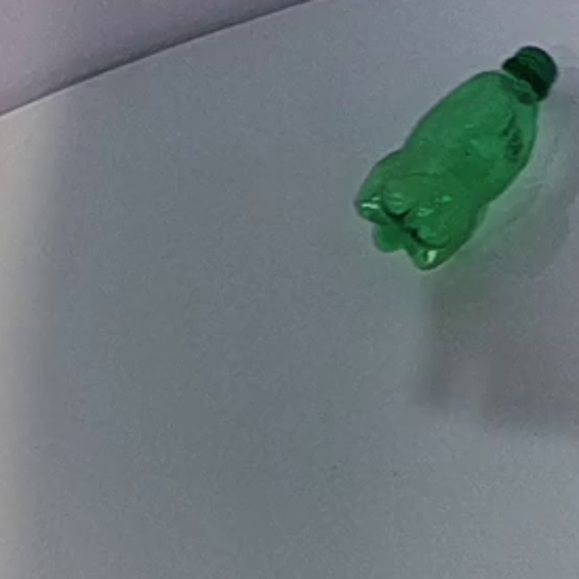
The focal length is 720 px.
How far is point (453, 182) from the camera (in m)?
0.35
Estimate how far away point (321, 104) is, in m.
0.47
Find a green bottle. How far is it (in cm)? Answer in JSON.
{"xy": [424, 198], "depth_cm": 34.8}
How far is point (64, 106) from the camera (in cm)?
56.7
